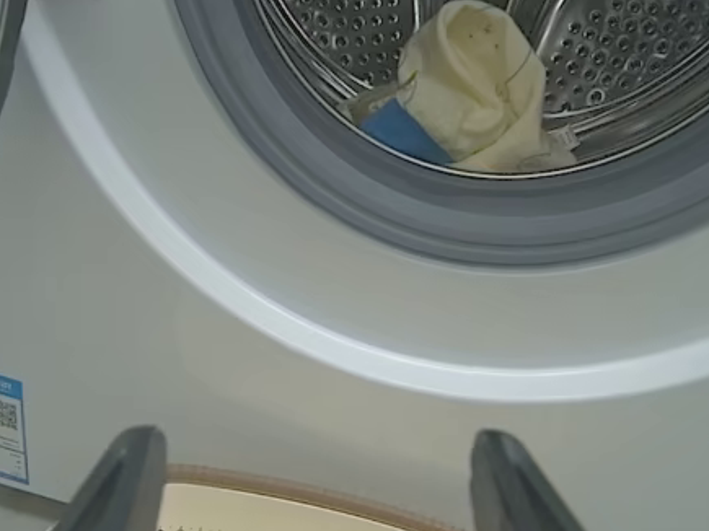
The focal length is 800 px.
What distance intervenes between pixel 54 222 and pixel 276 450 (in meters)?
0.195

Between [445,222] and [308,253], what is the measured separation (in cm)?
7.6

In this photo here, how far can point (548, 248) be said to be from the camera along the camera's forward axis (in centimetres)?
42.7

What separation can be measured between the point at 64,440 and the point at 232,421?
124mm

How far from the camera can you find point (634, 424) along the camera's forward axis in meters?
0.456

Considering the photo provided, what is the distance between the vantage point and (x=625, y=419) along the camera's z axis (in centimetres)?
45.4

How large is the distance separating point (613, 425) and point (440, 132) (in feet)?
0.646

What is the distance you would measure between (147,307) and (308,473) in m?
0.154

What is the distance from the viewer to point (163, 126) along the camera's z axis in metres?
0.411

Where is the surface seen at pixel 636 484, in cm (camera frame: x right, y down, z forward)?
(17.0, 13.3, 48.0)

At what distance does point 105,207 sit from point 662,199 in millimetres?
283

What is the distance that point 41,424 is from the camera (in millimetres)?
518

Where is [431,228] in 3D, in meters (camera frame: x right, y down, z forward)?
(0.040, -0.019, 0.428)

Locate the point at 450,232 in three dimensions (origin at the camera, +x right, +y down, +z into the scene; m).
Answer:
(0.050, -0.017, 0.429)

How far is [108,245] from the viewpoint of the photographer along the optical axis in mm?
432

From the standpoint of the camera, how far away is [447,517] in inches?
20.25

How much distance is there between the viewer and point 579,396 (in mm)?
451

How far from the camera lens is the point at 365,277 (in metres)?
0.449
